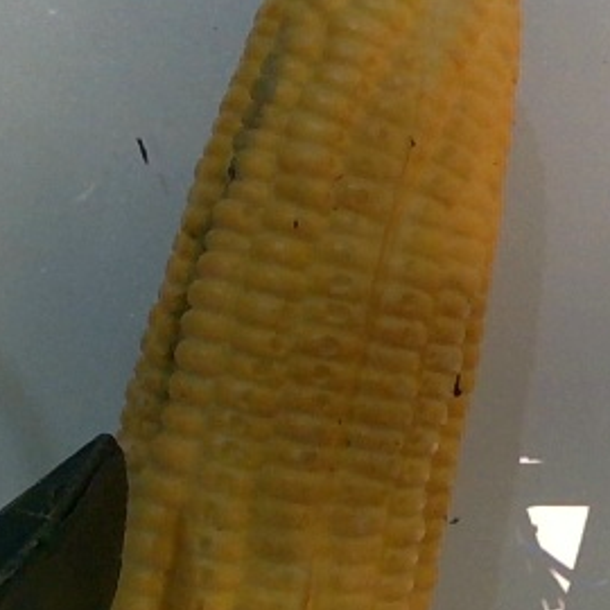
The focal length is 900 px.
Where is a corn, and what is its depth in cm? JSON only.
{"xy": [319, 376], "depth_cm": 11.8}
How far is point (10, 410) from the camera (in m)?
0.16
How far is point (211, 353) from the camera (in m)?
0.12
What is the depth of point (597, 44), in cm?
17.0
